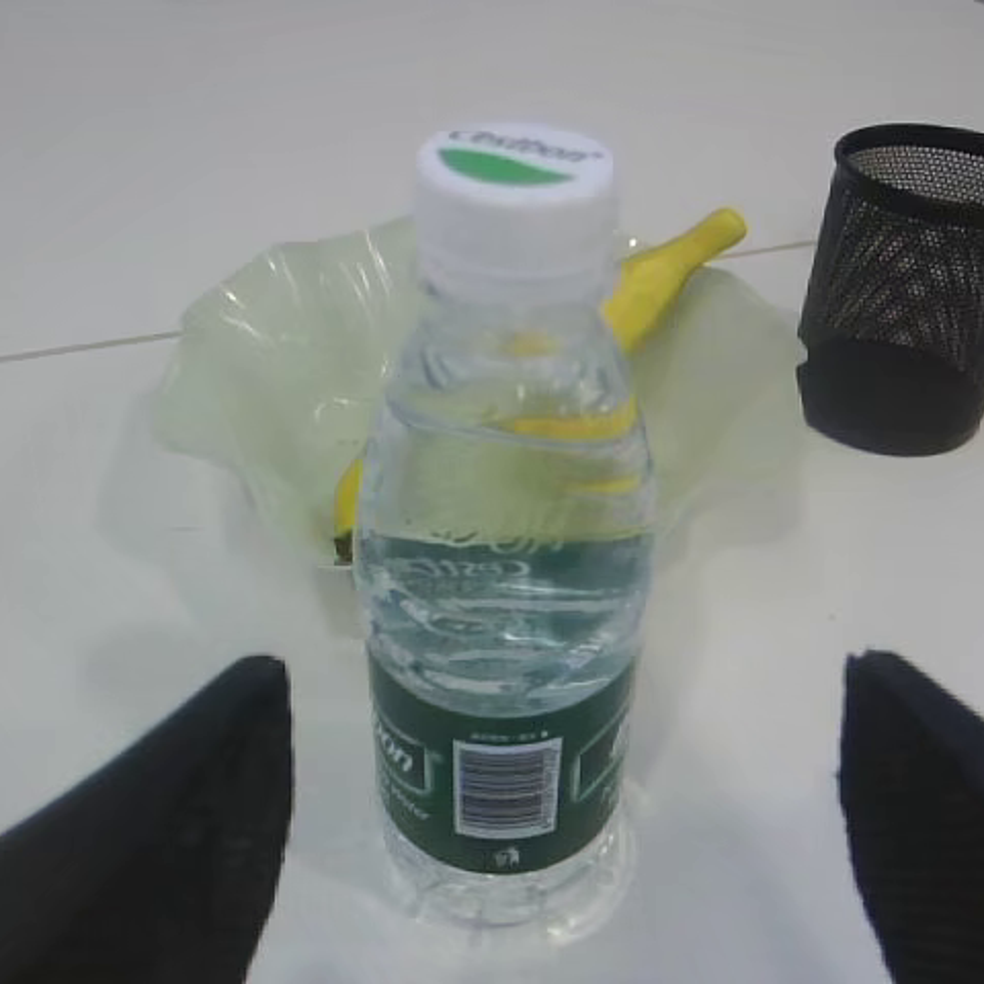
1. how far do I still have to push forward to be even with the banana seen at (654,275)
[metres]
roughly 0.279 metres
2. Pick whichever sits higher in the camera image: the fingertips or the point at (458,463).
the point at (458,463)
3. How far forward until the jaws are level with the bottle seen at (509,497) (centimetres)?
roughly 5.5 centimetres
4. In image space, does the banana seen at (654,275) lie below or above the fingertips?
above
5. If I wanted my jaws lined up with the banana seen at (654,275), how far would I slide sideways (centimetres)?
3.6 centimetres right
